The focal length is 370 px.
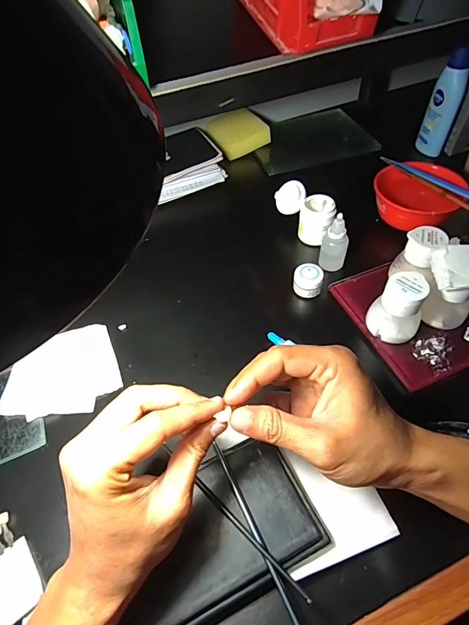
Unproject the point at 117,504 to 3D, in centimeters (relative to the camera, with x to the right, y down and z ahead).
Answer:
(-6.6, 10.8, 20.3)

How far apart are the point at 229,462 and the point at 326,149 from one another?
54.3 cm

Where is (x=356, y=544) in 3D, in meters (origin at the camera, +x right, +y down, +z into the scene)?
(0.093, 0.177, 0.279)

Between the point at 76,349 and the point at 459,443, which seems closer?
the point at 459,443

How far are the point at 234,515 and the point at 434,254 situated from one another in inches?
11.80

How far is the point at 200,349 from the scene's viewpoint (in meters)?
0.403

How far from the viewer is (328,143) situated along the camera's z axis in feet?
2.094

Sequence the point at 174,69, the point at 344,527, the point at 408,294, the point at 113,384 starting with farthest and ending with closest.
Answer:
the point at 174,69, the point at 113,384, the point at 408,294, the point at 344,527

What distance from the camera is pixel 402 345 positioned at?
1.237 ft

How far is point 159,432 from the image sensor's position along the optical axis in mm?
217

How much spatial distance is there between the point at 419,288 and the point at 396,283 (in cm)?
2.0

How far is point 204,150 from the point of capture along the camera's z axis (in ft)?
1.860

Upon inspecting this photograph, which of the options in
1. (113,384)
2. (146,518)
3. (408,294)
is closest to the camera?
(146,518)

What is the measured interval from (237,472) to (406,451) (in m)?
0.132

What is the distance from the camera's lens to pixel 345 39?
0.418 metres

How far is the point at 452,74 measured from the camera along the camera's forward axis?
521 millimetres

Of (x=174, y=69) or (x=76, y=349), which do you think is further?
(x=174, y=69)

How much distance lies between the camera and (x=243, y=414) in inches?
9.60

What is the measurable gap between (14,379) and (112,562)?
0.244 m

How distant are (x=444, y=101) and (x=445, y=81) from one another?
2.5 cm

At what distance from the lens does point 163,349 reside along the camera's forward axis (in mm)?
406

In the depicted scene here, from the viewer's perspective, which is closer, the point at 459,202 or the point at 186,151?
the point at 459,202

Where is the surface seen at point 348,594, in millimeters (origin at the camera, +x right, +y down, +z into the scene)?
(82, 204, 264)
